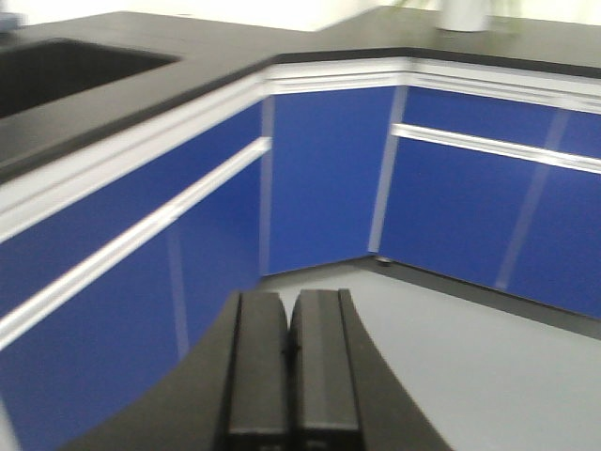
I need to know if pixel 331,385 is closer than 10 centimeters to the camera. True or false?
True
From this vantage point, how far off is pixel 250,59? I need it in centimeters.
Approx. 100.8 centimeters
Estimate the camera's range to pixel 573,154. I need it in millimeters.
Approx. 1161 millimeters
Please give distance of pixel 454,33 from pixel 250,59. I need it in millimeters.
Approx. 653 millimeters
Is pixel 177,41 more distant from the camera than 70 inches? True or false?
False
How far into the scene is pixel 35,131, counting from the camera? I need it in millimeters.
Approx. 632 millimeters
